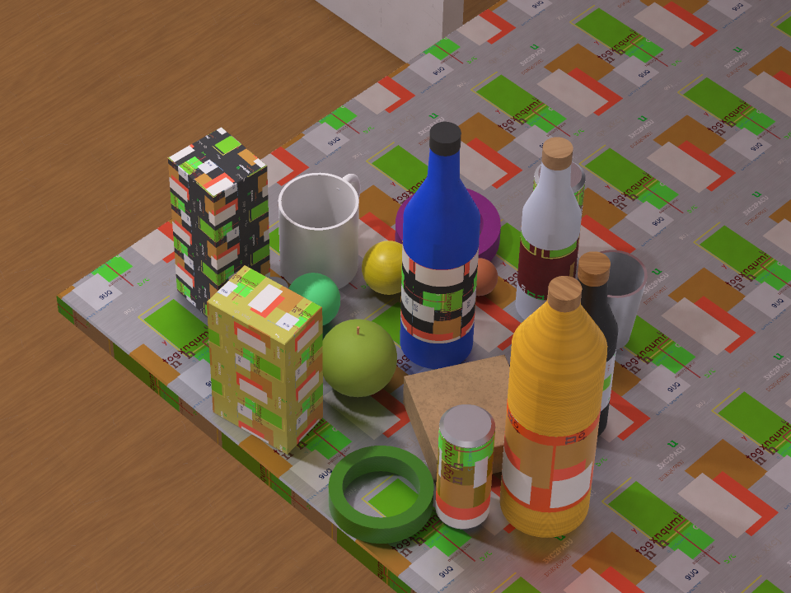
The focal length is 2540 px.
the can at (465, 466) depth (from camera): 7.9 ft
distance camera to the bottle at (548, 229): 8.4 ft
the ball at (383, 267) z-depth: 8.7 ft
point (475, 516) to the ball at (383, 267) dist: 1.0 ft
